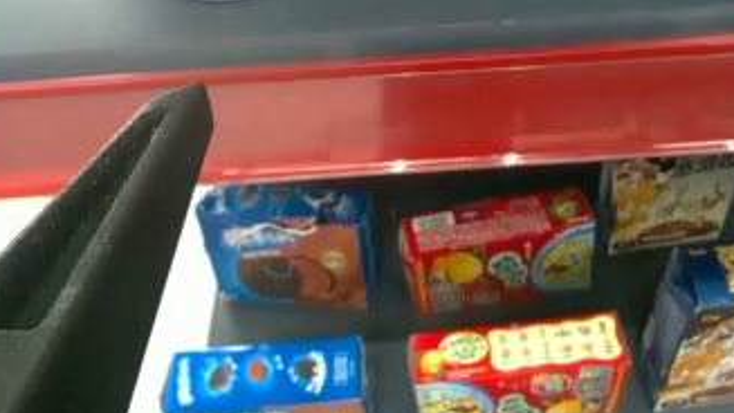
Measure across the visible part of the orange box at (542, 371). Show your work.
True size ≈ 14.6 cm
Edges: (416, 386), (630, 361)
Size in pixels = √((630 − 416)² + (386 − 361)²) = 215 px
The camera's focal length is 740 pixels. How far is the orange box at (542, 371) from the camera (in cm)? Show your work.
Distance = focal length × true size ÷ size in pixels = 740 × 14.6 ÷ 215 = 50.3 cm
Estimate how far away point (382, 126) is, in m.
0.239
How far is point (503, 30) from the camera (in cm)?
23.4
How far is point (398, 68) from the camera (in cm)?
23.1
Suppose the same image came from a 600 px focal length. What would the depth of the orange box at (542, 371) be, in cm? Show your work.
Distance = focal length × true size ÷ size in pixels = 600 × 14.6 ÷ 215 = 40.7 cm
